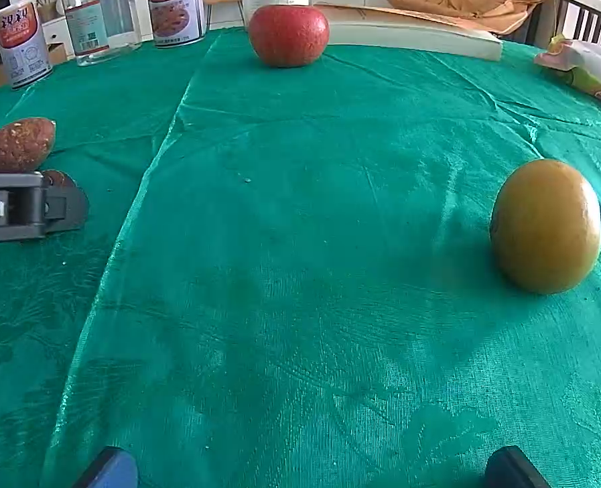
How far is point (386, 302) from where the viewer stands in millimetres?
145

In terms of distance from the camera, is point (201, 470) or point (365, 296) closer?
point (201, 470)

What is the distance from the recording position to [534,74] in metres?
0.383

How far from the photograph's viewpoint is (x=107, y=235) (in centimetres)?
18.0

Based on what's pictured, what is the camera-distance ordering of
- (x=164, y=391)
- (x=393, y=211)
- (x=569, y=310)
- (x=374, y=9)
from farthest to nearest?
(x=374, y=9)
(x=393, y=211)
(x=569, y=310)
(x=164, y=391)

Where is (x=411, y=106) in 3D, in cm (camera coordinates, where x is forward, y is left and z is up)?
(27.7, -7.6, 10.1)

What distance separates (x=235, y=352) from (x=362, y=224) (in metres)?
0.081

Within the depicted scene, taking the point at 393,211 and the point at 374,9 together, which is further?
the point at 374,9

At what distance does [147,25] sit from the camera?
1.507 ft

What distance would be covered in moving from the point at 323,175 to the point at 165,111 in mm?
148

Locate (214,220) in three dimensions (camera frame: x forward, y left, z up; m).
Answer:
(0.183, 0.038, 0.011)

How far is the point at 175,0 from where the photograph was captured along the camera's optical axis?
401mm

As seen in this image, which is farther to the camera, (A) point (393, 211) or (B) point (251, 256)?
(A) point (393, 211)

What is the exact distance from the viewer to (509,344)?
13.0 centimetres

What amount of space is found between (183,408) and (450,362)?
3.45 inches

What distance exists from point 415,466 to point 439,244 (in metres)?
0.096

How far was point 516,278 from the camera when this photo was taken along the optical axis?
0.144 meters

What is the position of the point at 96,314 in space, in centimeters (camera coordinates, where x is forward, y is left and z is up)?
(14.5, 7.9, -2.4)

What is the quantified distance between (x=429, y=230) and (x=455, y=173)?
56mm

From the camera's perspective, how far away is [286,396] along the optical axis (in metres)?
0.119

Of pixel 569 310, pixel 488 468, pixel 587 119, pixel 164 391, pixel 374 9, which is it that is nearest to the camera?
pixel 488 468

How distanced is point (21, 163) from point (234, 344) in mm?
201

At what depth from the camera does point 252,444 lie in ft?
0.352
